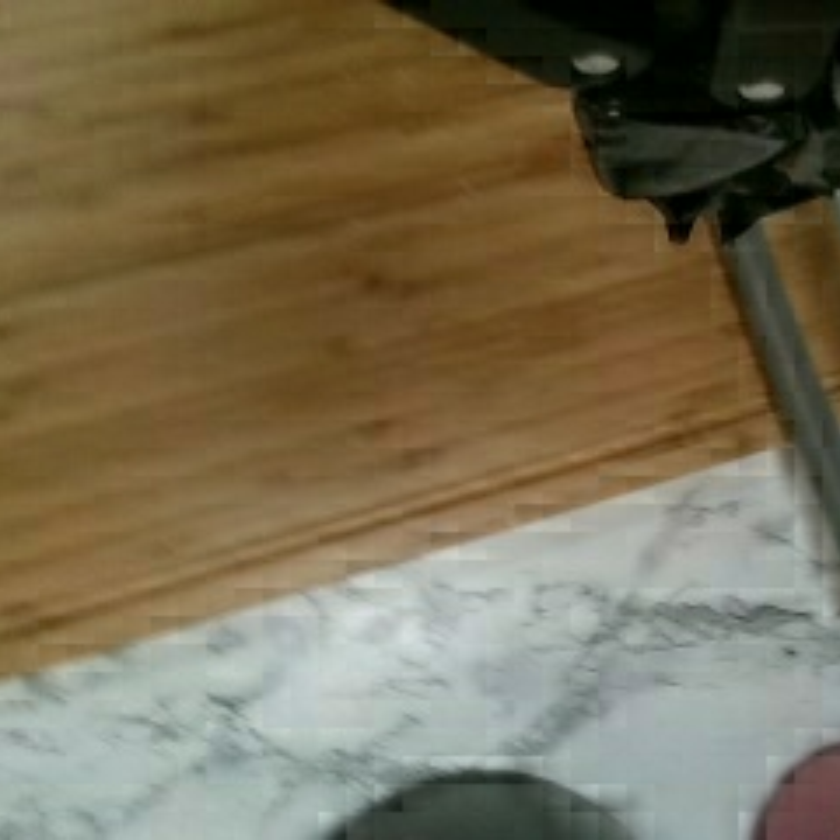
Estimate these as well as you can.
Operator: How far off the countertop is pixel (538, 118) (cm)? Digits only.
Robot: 1.7
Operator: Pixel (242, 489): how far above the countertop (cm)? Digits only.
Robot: 1.6
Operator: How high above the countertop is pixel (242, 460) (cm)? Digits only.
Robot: 1.6
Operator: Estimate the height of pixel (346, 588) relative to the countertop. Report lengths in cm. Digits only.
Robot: 0.0
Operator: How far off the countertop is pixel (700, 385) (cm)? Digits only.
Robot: 1.9
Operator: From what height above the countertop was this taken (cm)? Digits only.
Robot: 43.1
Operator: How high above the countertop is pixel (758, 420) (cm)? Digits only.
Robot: 1.9
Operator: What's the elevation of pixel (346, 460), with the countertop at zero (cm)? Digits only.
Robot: 1.7
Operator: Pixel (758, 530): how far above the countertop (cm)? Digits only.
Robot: 0.0
